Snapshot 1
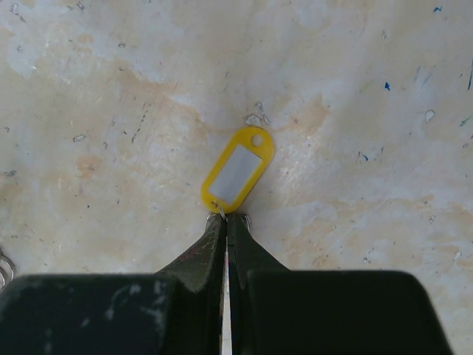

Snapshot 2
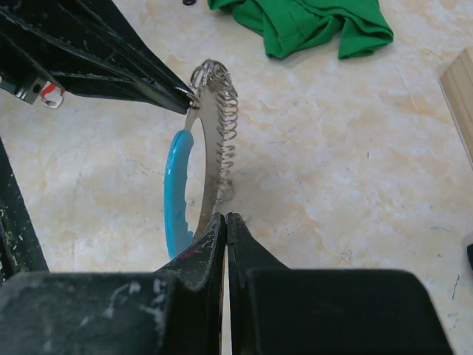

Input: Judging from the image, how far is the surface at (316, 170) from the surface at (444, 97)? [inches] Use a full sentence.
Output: The real-world distance between the surface at (316, 170) and the surface at (444, 97) is approximately 7.5 inches.
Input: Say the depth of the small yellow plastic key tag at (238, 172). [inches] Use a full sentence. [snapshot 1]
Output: The camera sees the small yellow plastic key tag at (238, 172) at a depth of 5.8 inches.
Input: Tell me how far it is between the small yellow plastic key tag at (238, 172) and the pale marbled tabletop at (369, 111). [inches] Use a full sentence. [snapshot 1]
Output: The estimated distance from the pale marbled tabletop at (369, 111) to the small yellow plastic key tag at (238, 172) is 2.7 inches.
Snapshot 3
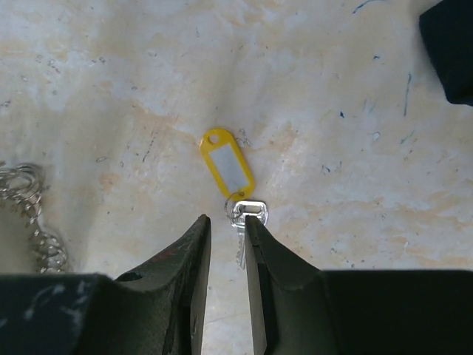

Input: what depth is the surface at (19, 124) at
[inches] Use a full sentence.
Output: From where the picture was taken, the surface at (19, 124) is about 6.7 inches away.
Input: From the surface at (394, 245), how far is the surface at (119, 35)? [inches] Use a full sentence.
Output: As the crow flies, the surface at (394, 245) to the surface at (119, 35) is 8.7 inches.
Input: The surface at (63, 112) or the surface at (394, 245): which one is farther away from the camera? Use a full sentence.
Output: Of the surface at (63, 112) and the surface at (394, 245), the one sitting further away is the surface at (394, 245).
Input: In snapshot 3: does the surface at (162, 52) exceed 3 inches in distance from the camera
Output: Yes
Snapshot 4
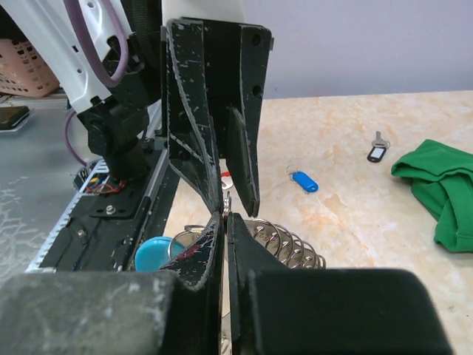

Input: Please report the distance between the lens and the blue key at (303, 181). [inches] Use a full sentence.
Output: As far as I can tell, the blue key at (303, 181) is 17.7 inches from the camera.
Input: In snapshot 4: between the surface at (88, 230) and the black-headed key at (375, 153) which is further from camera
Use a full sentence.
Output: Of the surface at (88, 230) and the black-headed key at (375, 153), the one sitting further away is the black-headed key at (375, 153).
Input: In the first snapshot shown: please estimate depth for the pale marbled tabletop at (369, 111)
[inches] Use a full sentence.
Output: The pale marbled tabletop at (369, 111) has a depth from the camera of 5.4 inches.
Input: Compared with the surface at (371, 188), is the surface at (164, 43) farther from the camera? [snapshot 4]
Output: No
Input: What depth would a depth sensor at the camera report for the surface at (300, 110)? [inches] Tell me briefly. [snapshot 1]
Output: The depth at the surface at (300, 110) is 5.4 inches.
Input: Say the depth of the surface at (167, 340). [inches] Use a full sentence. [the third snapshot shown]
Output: In camera coordinates, the surface at (167, 340) has a depth of 2.4 inches.
